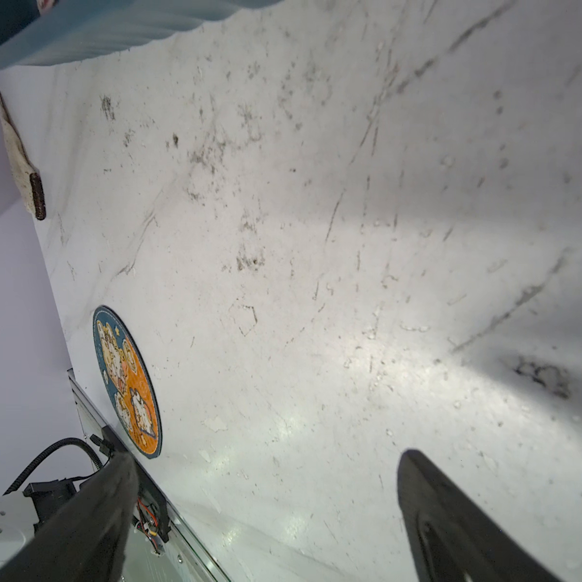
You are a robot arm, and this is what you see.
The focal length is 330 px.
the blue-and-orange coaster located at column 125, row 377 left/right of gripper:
Left.
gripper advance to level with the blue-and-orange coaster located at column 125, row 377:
238 mm.
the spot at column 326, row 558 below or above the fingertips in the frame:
Below.
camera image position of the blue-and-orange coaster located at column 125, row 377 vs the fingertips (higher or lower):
Higher.
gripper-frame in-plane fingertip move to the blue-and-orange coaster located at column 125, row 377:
Left 167 mm and down 176 mm.
